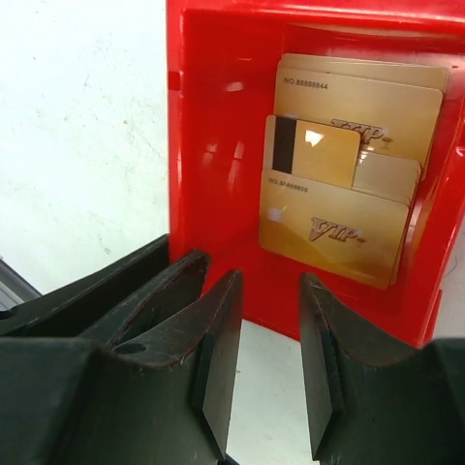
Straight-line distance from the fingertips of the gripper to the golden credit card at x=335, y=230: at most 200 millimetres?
yes

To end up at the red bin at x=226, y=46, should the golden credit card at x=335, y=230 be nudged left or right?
left

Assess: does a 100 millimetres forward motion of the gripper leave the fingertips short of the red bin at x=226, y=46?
no

